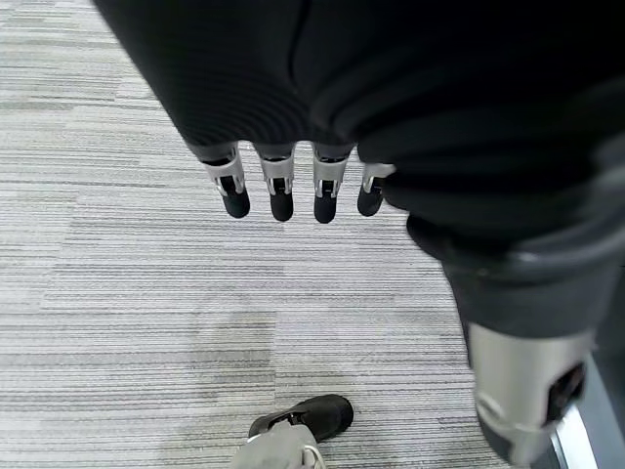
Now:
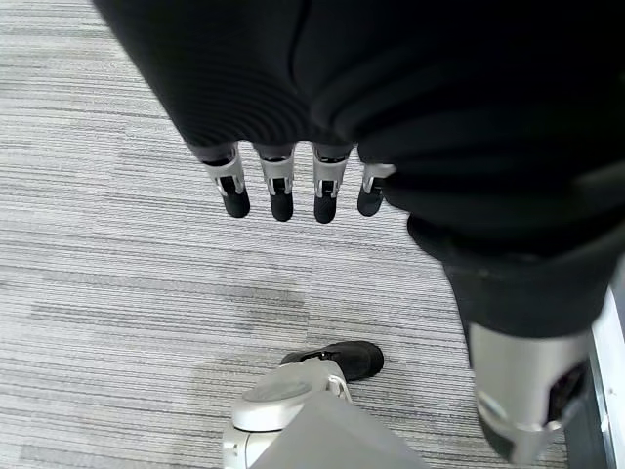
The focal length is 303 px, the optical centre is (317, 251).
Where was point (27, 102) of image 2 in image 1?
out of view
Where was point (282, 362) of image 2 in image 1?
[251, 429]
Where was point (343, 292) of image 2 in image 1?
[307, 345]
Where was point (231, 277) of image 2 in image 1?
[193, 342]
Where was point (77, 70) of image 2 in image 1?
[25, 142]
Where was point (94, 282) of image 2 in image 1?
[42, 363]
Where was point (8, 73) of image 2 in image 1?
out of view
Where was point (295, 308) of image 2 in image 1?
[261, 367]
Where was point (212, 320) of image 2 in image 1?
[173, 392]
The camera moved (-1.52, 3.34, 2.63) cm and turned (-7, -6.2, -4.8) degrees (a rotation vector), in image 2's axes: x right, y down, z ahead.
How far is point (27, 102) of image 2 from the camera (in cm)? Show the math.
Match in image 1: out of view, so can't triangulate
Depth ≈ 76.2 cm
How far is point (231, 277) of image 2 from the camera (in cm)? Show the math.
Match in image 1: (193, 342)
Lens distortion: small
With the camera's turn undone = (193, 342) rotated by (7, 6.2, 4.8) degrees = (227, 292)
Shift in y = 292 − 277 = 15 px
Pixels from centre = 292 − 251 = 41 px
Depth = (focal length × move down − pixels from centre × move ahead) ÷ shift = (303 × 3.34 − 41 × 2.63) ÷ 15 = (1012.02 − 107.83) ÷ 15 = 904.19 ÷ 15 = 60.3 cm
